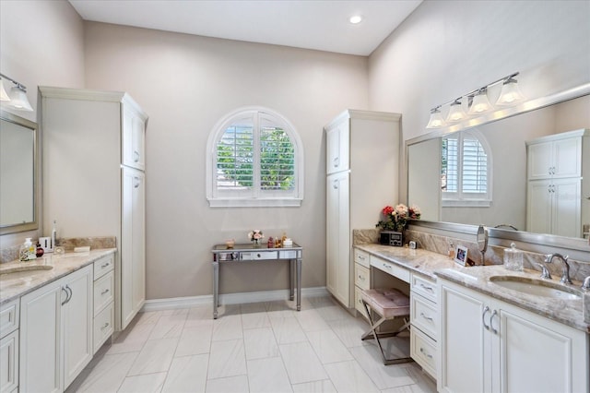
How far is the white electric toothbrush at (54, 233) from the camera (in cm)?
247.7
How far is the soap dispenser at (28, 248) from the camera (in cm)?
215.2
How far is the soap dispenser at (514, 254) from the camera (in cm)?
181.7
